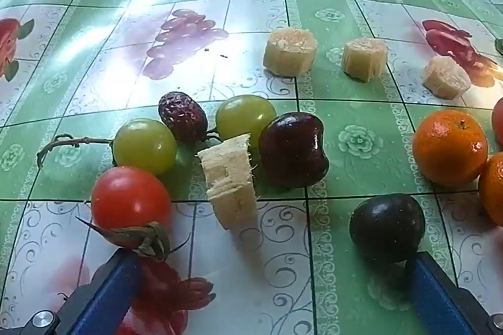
Q: If the dark cherry seen at (290,146) should be pushed away from the dark round fruit seen at (386,226), do the fingers go on its left or right side in the camera image? Return JSON.
A: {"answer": "right"}
Q: Suppose the lens faces south horizontally: is the red tomato seen at (128,196) more to the east or west of the image centre? Return JSON.
A: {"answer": "east"}
Q: In the camera's view, should the gripper head left or right to get from the dark cherry seen at (290,146) to the red tomato seen at (128,196)? Return JSON.
A: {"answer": "left"}
Q: If you cropped rows off the bottom of the photo one at a time, which of the dark round fruit seen at (386,226) or the dark cherry seen at (290,146) would disappear first? Return JSON.
A: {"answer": "the dark round fruit"}
